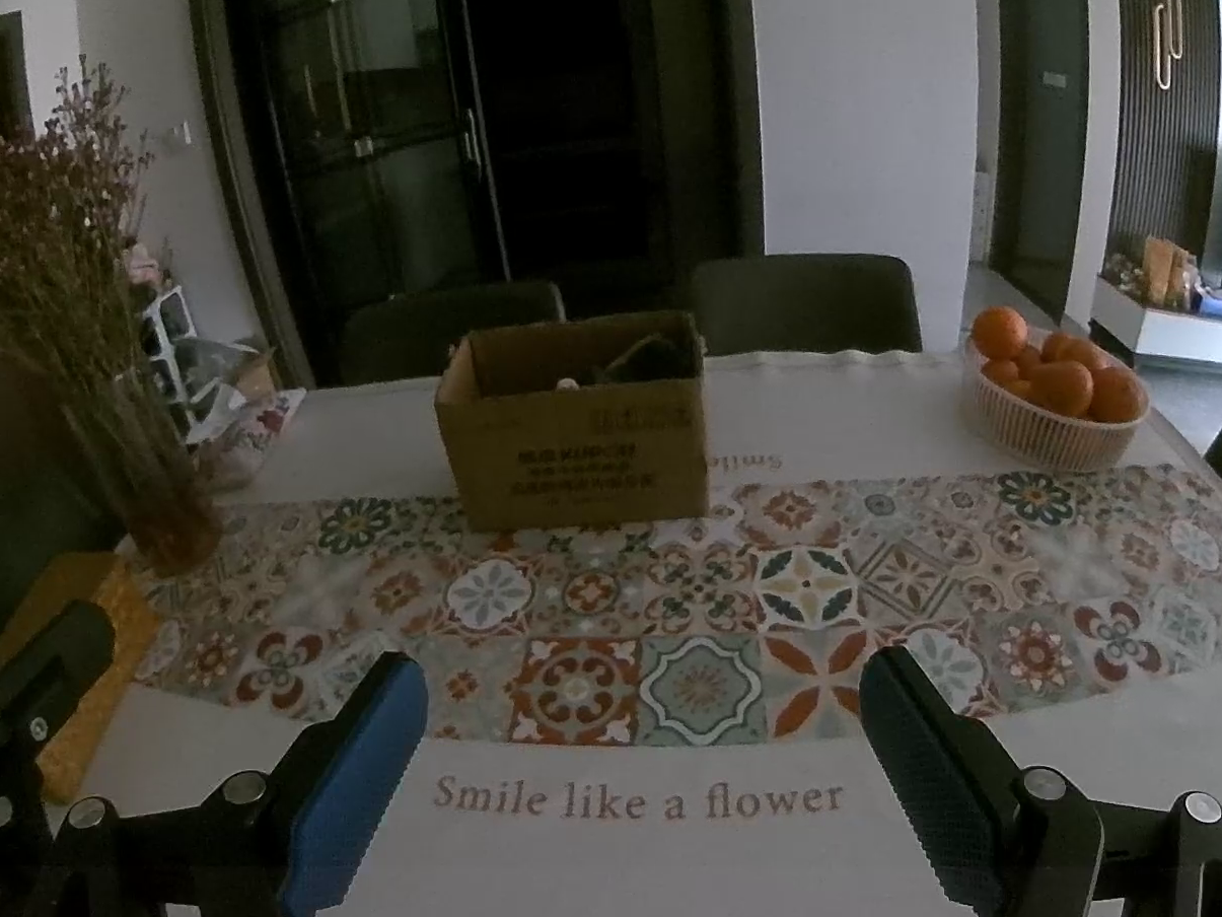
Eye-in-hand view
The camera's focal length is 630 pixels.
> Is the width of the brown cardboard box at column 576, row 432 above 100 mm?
yes
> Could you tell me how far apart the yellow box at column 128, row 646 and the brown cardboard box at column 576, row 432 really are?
526 mm
